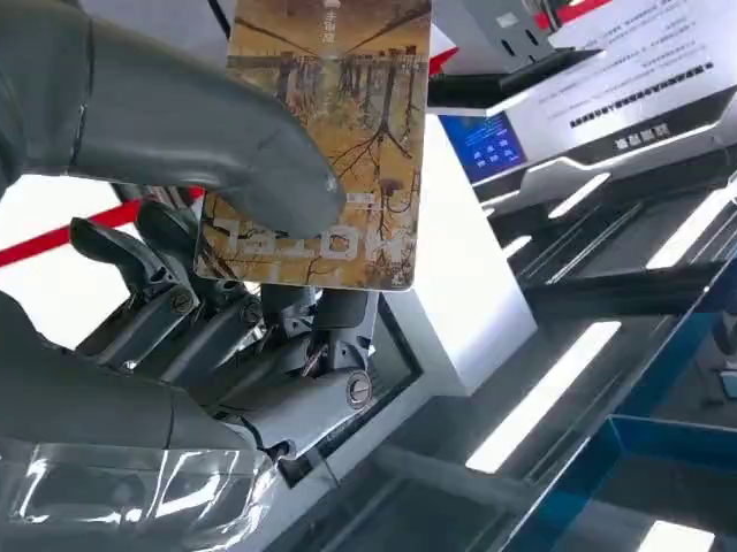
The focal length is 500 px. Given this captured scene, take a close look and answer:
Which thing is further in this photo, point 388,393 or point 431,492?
point 388,393

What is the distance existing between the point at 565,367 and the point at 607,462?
903 millimetres

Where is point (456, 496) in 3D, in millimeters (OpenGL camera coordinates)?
(503, -1277, -2907)

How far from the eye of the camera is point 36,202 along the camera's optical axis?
8.991 feet

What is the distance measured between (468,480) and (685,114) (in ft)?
19.901

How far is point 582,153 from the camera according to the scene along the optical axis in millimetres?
7827

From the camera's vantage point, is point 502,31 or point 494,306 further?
point 494,306

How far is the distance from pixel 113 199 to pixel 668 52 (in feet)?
22.143

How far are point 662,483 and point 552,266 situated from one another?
4.033m

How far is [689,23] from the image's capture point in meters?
6.192

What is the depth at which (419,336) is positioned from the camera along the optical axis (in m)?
3.780

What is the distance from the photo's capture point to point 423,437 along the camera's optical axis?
3527 millimetres

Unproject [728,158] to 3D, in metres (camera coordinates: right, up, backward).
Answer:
(4.450, 1.468, -6.531)

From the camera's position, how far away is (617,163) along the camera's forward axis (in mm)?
7564

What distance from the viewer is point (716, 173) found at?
641.0cm

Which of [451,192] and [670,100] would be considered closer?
[451,192]

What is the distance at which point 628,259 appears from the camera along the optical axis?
550.8cm
